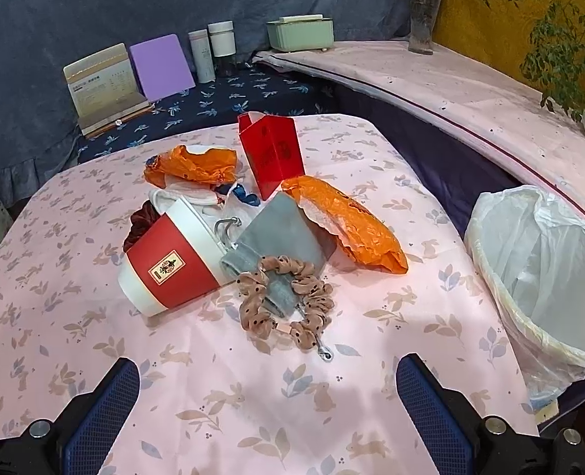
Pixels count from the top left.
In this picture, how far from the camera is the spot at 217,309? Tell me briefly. Around 26.2 cm.
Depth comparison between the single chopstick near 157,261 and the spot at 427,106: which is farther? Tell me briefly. I don't see a single chopstick.
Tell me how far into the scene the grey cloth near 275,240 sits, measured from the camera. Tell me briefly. The grey cloth near 275,240 sits about 27.0 cm away.
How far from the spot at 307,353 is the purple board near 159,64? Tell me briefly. Somewhere around 100.5 cm.
